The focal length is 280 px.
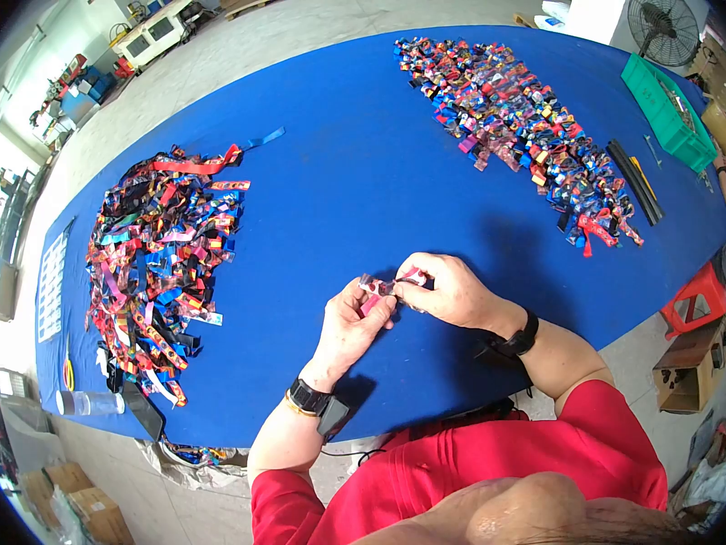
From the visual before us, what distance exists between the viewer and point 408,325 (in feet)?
1.334

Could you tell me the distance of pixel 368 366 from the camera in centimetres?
40.2

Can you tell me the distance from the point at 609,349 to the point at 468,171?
1.193 meters

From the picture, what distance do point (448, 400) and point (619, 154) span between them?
69.0 centimetres

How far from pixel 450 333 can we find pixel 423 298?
0.359 feet

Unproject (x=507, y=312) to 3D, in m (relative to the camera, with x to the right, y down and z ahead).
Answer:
(0.169, 0.048, 0.295)

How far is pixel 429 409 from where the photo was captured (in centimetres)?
38.1

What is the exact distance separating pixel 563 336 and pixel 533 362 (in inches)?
2.15

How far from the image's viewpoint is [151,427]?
0.398 meters

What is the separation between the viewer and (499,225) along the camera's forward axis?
1.407 ft

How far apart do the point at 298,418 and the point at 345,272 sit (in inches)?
9.51

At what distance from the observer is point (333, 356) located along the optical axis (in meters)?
0.329

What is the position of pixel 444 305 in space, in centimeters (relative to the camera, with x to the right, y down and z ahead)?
(9.4, 3.8, 31.0)

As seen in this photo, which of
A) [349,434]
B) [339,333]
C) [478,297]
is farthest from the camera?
[349,434]

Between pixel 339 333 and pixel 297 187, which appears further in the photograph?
pixel 297 187

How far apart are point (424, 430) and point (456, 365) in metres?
0.156

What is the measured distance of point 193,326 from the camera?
18.20 inches

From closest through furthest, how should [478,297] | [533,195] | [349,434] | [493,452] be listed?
1. [493,452]
2. [478,297]
3. [349,434]
4. [533,195]

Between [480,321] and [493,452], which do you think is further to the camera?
[480,321]

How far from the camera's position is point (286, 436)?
32.5 cm

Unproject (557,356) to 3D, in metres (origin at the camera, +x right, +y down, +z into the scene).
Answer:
(0.256, 0.114, 0.291)

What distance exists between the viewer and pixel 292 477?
1.027 ft

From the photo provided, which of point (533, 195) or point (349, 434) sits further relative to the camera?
point (533, 195)
